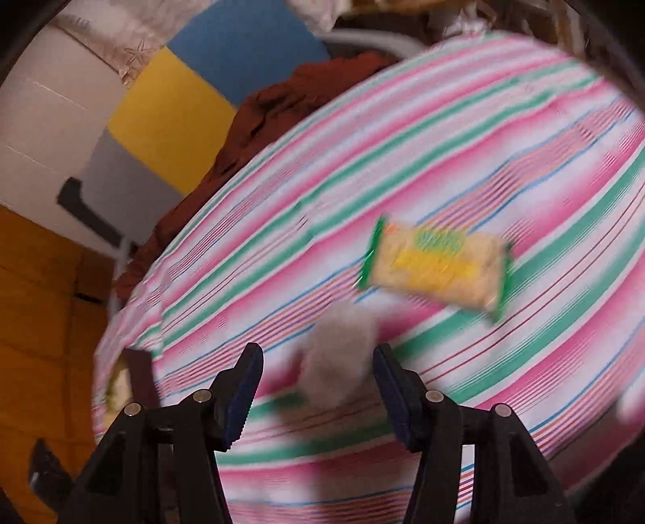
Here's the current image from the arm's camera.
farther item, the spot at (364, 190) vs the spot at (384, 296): the spot at (364, 190)
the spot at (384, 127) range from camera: 226 millimetres
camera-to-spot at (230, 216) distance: 320 millimetres
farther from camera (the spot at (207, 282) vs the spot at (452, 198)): the spot at (207, 282)
